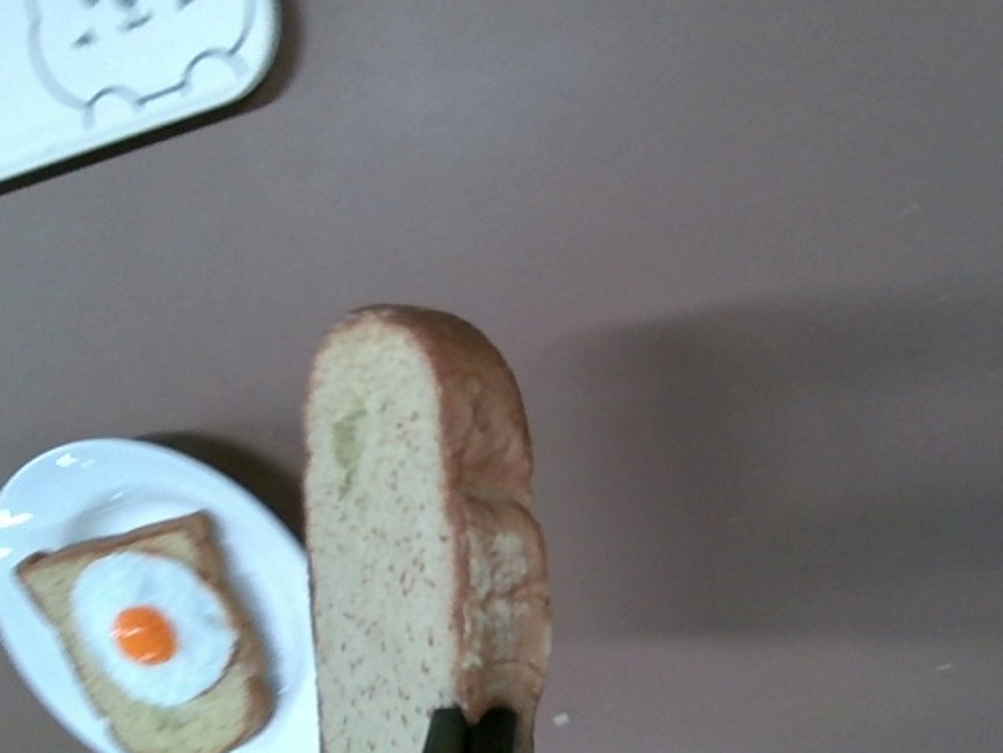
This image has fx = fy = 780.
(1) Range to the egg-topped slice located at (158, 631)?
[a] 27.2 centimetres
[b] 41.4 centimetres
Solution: [b]
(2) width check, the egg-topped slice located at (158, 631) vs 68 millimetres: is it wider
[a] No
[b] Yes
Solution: [b]
